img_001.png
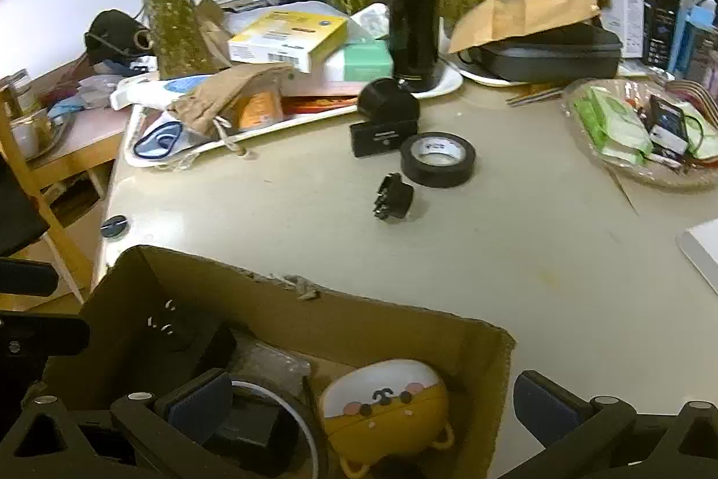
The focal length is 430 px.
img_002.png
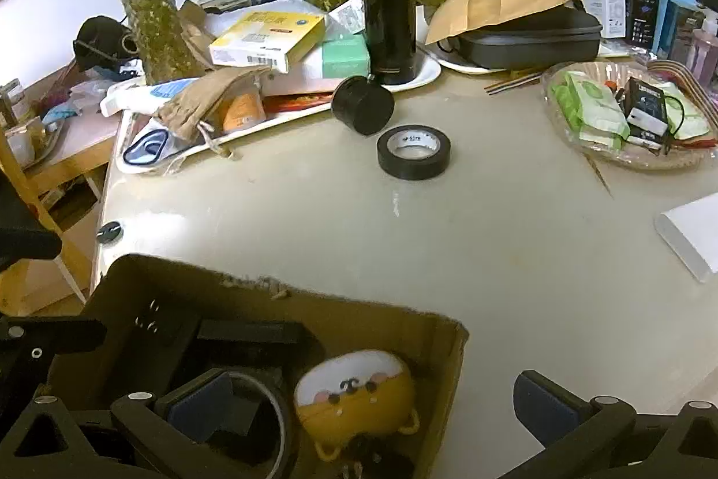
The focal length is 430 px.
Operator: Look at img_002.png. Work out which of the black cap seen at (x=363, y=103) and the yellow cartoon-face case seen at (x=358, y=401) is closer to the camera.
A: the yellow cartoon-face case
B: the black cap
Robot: A
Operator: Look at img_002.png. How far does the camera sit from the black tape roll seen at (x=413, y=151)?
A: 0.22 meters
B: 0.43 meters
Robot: B
